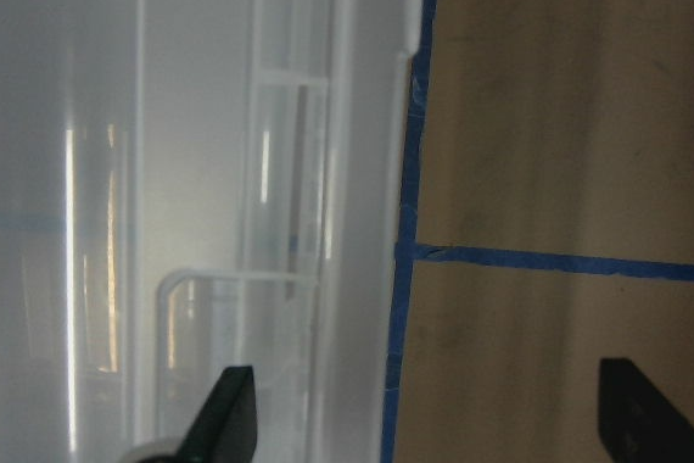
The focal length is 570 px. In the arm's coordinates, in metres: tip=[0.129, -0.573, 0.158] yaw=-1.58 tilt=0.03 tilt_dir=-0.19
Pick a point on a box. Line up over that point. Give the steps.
Box: at (361, 24)
Going straight down, the gripper lands at: (401, 249)
Offset right in the picture ≈ -0.018 m
Offset up in the picture ≈ 0.118 m
Picture right, in the arm's axes = (cos(yaw), sin(yaw)) = (cos(-1.58), sin(-1.58)) = (-0.009, -1.000)
Picture up, in the arm's axes = (-sin(yaw), cos(yaw)) = (1.000, -0.009)
Move = offset right × picture right + offset up × picture up = -0.018 × (-0.009, -1.000) + 0.118 × (1.000, -0.009) = (0.118, 0.017) m
Goal = tip + move = (0.129, -0.573) + (0.118, 0.017) = (0.247, -0.556) m
Distance to move = √(0.118² + 0.017²) = 0.119 m
Lined up already (within 0.02 m)? 0.119 ≥ 0.02, so no
